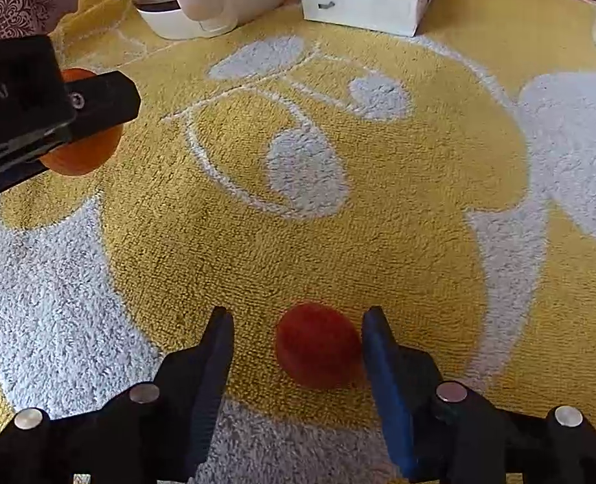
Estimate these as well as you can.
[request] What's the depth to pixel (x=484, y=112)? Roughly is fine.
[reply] 194 mm
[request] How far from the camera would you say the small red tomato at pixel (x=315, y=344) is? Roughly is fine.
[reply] 121 mm
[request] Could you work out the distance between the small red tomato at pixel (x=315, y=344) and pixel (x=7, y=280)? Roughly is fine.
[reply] 172 mm
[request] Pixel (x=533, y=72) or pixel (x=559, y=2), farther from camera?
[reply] pixel (x=559, y=2)
